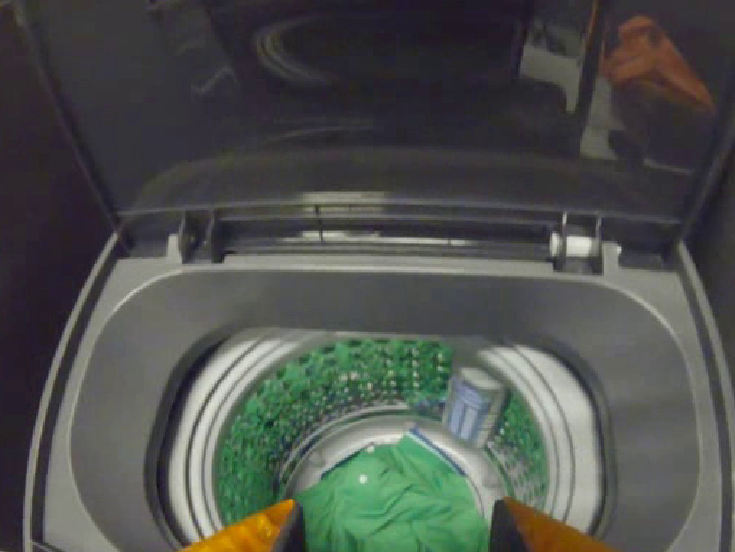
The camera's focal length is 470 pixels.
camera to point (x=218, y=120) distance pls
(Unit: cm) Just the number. 21.3
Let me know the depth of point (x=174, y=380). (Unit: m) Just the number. 0.261
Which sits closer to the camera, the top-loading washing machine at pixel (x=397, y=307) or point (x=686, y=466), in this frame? point (x=686, y=466)
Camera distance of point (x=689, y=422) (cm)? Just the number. 16.8
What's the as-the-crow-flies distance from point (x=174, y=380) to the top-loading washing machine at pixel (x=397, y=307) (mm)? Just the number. 142
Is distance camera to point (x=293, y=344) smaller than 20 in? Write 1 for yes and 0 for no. 1
